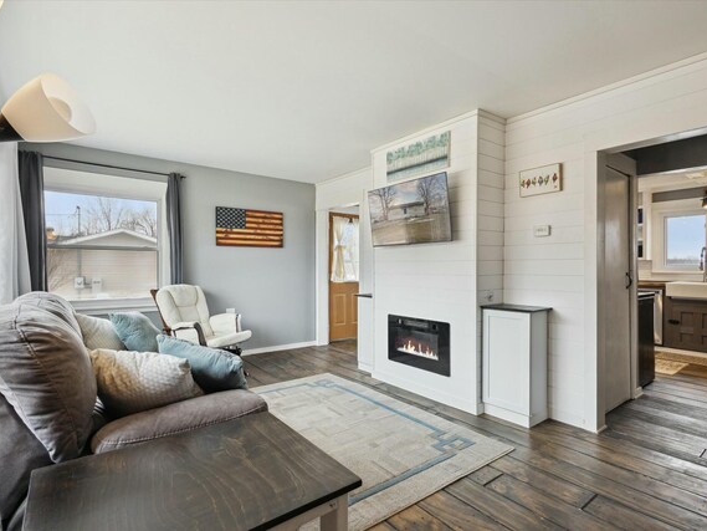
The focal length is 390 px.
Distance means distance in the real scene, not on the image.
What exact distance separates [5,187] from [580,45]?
14.4 ft

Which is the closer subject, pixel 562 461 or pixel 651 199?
pixel 562 461

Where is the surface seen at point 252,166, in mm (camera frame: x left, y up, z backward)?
(1311, 1297, -5070)

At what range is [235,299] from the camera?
532cm

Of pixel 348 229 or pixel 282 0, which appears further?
pixel 348 229

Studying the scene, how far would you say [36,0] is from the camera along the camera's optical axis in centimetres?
195

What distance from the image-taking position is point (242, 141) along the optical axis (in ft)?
13.3

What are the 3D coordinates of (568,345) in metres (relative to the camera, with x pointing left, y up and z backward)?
(-1.70, -0.63, -3.05)

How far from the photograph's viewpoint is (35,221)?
3864 millimetres

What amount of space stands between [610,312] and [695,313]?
298 cm

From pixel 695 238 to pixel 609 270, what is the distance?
12.5 feet

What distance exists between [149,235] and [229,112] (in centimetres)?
224

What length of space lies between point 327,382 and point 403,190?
2.15 m

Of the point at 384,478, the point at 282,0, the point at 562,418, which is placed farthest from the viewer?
the point at 562,418

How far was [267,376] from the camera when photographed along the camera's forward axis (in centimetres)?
442

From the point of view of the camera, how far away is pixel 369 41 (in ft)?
7.50

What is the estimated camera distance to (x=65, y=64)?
8.34ft

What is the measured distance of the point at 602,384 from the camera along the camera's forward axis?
2.93 meters

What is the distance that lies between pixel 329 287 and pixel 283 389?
99.3 inches

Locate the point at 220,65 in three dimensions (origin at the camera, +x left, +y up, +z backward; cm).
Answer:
(87, 131, -255)

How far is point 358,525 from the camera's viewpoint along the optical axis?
1882 mm

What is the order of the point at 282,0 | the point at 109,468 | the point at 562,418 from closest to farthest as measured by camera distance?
the point at 109,468, the point at 282,0, the point at 562,418
